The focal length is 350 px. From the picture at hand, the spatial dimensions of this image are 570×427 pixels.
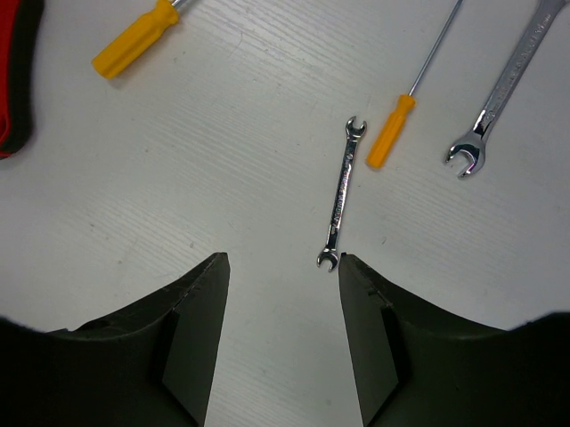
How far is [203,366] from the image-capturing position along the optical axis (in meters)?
0.107

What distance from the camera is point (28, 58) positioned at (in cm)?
25.0

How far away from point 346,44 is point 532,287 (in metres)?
0.209

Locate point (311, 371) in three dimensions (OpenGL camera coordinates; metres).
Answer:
(0.022, -0.120, -0.263)

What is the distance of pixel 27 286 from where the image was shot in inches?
10.99

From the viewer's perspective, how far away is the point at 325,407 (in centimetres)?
26.5

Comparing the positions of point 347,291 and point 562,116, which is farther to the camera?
point 562,116

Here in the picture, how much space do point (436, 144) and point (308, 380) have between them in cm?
19.4

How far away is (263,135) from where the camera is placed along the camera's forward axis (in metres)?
0.245

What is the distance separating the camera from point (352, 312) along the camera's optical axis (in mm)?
118

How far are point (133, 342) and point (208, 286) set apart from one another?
5.3cm

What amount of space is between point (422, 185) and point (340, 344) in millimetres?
129

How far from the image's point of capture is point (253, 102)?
0.242 m

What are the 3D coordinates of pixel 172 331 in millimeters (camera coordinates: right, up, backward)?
(-25, -27, -79)

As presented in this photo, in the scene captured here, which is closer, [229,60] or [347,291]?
[347,291]

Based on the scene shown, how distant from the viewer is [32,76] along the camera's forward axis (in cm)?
25.6

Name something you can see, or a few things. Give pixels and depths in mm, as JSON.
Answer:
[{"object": "bigger wrench", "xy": [499, 98], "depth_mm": 224}, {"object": "orange-handled screwdriver", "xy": [392, 132], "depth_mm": 227}, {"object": "small silver wrench", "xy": [342, 191], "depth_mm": 243}]
